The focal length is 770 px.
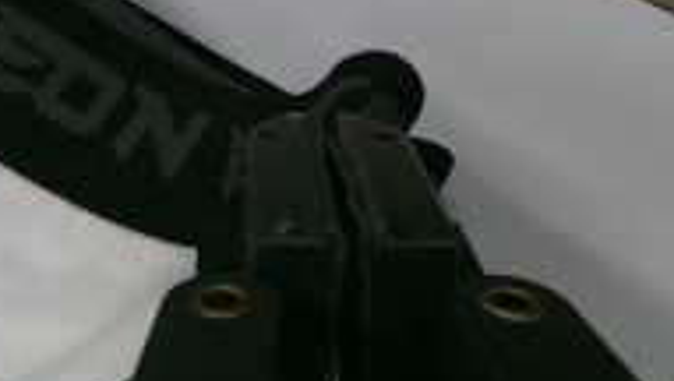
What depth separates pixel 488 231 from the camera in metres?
0.163

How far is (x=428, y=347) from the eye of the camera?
8.0 centimetres

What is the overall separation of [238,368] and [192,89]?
9.8 centimetres

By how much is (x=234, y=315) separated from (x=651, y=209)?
0.119 metres

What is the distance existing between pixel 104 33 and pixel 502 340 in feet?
0.372

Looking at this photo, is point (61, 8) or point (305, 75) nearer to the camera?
point (61, 8)

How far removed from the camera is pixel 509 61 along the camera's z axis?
182 millimetres

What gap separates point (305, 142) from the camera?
107 millimetres

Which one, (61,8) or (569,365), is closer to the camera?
(569,365)

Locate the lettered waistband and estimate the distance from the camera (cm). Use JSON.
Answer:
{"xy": [29, 72], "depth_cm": 14.6}

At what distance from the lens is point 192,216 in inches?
5.50

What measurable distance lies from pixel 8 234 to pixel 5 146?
0.057 feet

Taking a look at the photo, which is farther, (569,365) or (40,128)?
(40,128)

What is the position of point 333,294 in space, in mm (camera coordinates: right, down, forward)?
(-1, 11, 81)

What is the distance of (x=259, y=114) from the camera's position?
0.151 metres

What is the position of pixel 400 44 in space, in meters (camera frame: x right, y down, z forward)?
(0.015, -0.035, 0.185)

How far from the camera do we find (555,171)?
6.66 inches

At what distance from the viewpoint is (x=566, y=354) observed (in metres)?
0.068
